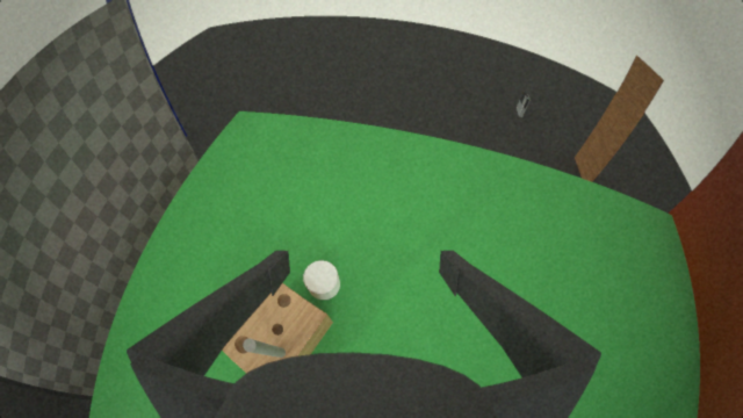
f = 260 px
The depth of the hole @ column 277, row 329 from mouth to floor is 1.2 centimetres.
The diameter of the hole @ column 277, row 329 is 1.1 centimetres.
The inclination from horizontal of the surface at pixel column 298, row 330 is 0 deg.
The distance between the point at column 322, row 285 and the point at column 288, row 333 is 6.2 centimetres.
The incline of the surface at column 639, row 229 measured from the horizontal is 0 deg.
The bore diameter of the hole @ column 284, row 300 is 1.3 centimetres.
